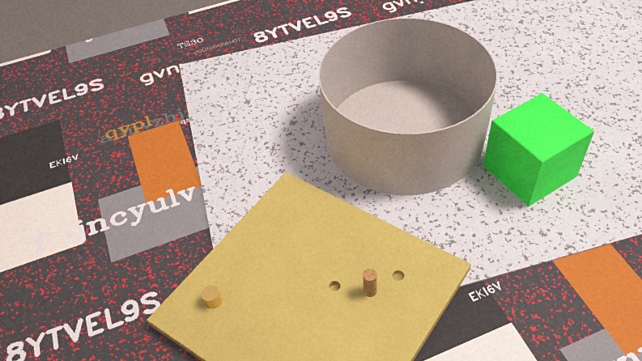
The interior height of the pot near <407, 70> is 6.6 centimetres.
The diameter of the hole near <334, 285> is 0.8 centimetres.
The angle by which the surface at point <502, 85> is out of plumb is 90°.
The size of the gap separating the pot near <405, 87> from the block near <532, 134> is 0.4 centimetres.
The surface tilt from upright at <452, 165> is 1°.
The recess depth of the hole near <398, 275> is 0.4 centimetres.
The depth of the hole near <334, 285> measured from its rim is 0.5 centimetres.
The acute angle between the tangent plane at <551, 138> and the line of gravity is 90°.
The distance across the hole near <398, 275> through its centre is 0.8 centimetres.
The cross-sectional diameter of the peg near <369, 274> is 0.9 centimetres.
